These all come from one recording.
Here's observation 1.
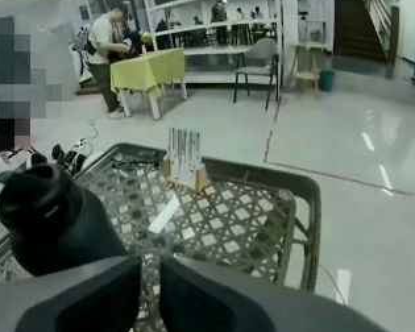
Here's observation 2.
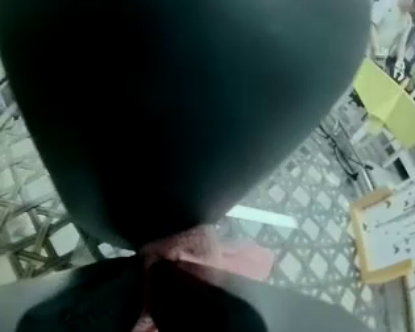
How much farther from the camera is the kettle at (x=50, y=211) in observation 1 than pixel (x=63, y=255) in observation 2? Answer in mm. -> 33 millimeters
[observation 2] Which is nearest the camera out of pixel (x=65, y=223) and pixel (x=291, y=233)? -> pixel (x=65, y=223)
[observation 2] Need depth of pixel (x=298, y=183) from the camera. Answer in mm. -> ~264 millimeters
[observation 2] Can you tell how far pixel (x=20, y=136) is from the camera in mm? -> ~149 millimeters
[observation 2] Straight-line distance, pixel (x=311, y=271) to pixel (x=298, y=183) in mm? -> ~109 millimeters
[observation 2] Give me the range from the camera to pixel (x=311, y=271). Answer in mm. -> ~195 millimeters
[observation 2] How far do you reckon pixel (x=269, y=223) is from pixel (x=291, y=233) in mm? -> ~30 millimeters
